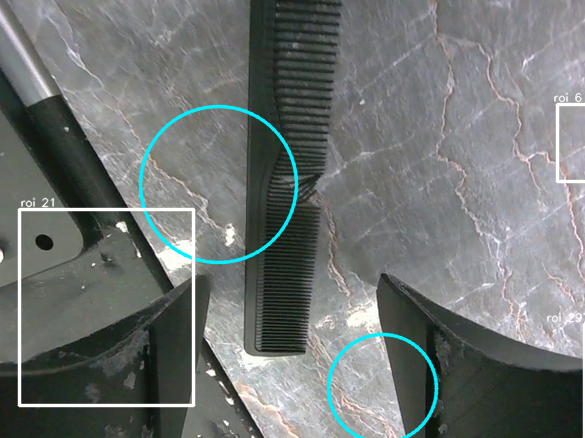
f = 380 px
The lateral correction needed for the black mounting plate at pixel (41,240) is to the left.
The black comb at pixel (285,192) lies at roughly 139 millimeters from the camera.
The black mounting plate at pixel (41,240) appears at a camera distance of 135 millimeters.
